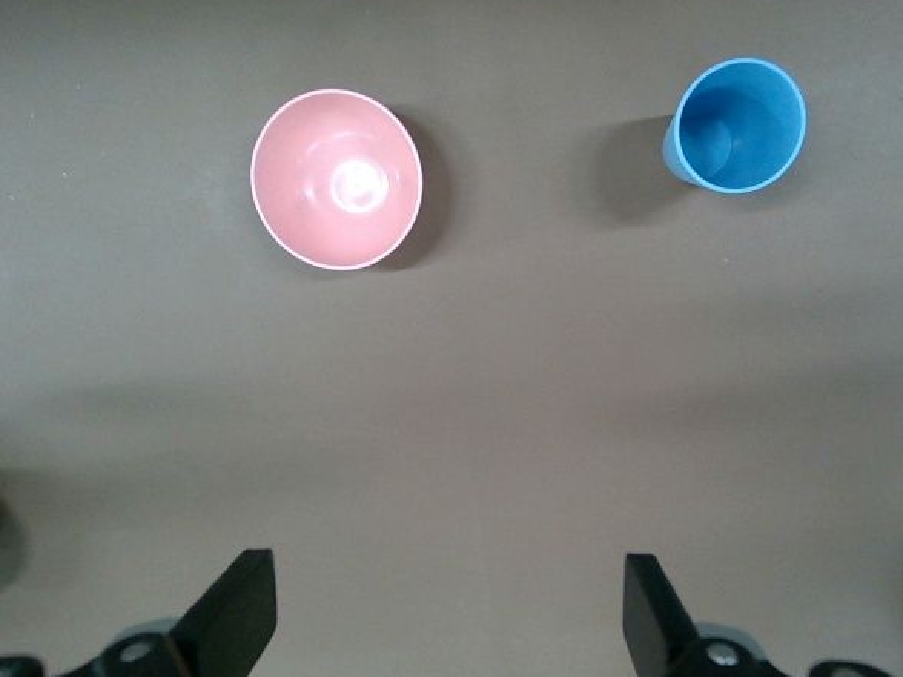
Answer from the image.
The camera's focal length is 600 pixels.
Input: Does the pink bowl seen at column 337, row 178 lie on the left-hand or right-hand side of the gripper?
Output: left
Input: For the tool to point directly at the pink bowl seen at column 337, row 178, does it move up or down in the camera picture?
Output: up
